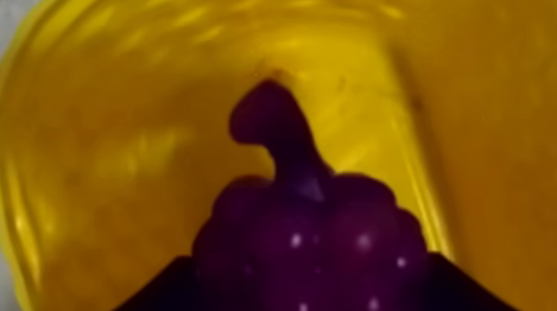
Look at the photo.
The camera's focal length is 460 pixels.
Of the point at (165, 4) and the point at (398, 166), the shallower in depth is the point at (165, 4).
The camera is separated from the point at (511, 103) by 6.2 inches.
The Euclidean distance from the point at (398, 166) to the point at (500, 67) measures 3.2 inches.
From the viewpoint of this photo, the point at (90, 306) is 5.7 inches away.
The point at (160, 67) sits 8.0 inches from the camera.
Of the point at (500, 67) and the point at (291, 241), the lower depth value goes to the point at (291, 241).
